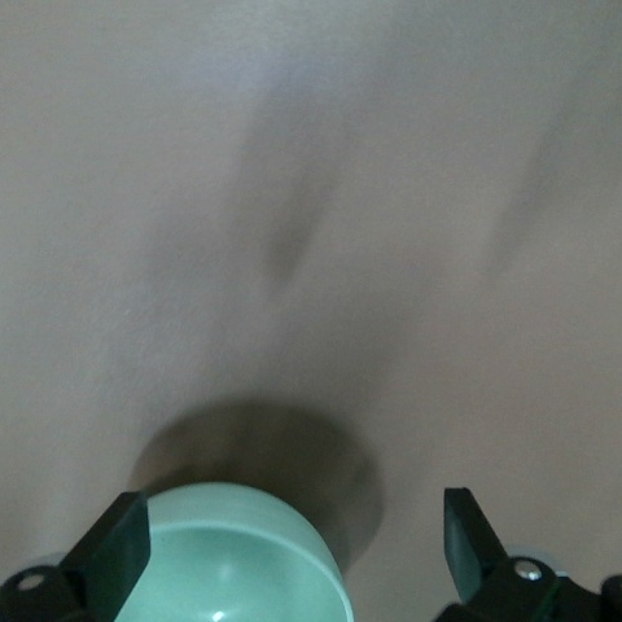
remaining stroke from the fingertips to the green bowl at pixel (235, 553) (cm) = 8
the green bowl sideways correction (cm) = 4 to the left
Wrist image vertical direction from the gripper axis for the green bowl = down
